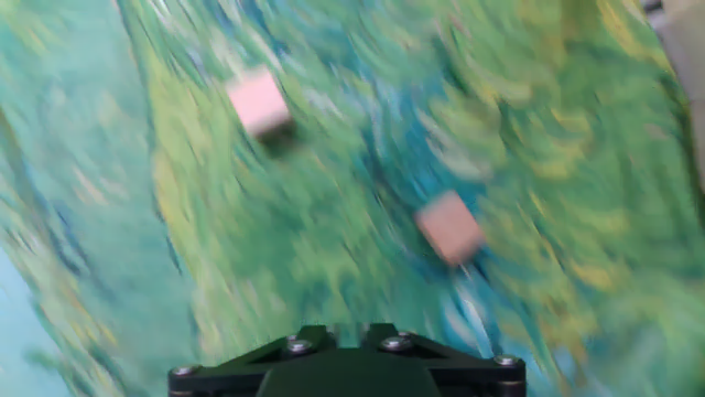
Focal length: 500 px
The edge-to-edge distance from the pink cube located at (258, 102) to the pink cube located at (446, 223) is 0.101 m.
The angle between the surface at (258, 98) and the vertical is 89°.
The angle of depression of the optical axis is 89°.
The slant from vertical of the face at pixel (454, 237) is 88°.
